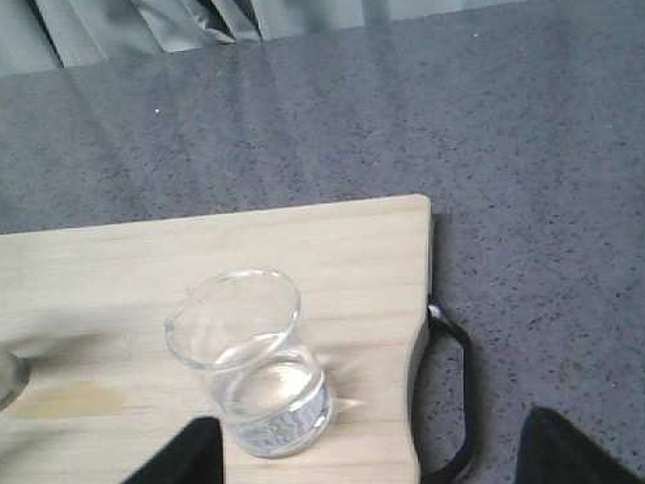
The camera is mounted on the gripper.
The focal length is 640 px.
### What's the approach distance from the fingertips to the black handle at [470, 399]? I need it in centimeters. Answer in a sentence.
In the gripper's forward direction, the gap from the tips to the black handle at [470, 399] measures 13.1 cm.

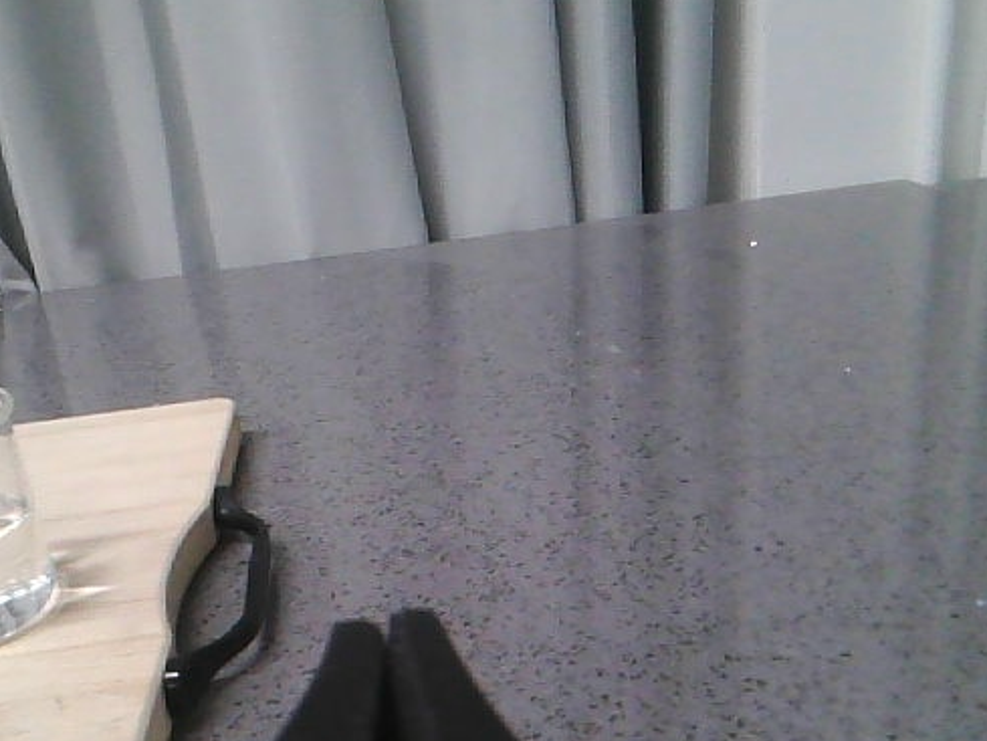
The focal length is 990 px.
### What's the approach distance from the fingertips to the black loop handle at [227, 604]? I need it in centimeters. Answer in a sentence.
In the gripper's forward direction, the gap from the tips to the black loop handle at [227, 604] measures 17.2 cm.

